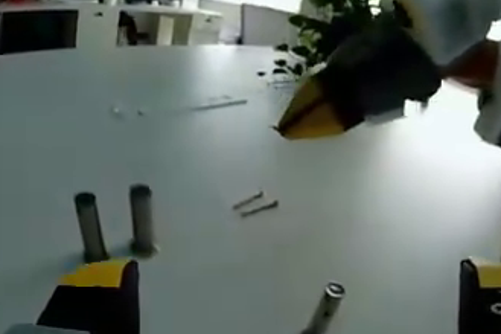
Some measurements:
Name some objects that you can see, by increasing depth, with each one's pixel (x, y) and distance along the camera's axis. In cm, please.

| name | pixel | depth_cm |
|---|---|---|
| metal cylinder | [93, 246] | 21.4 |
| metal cylinder | [140, 195] | 23.3 |
| white desk | [171, 25] | 335.9 |

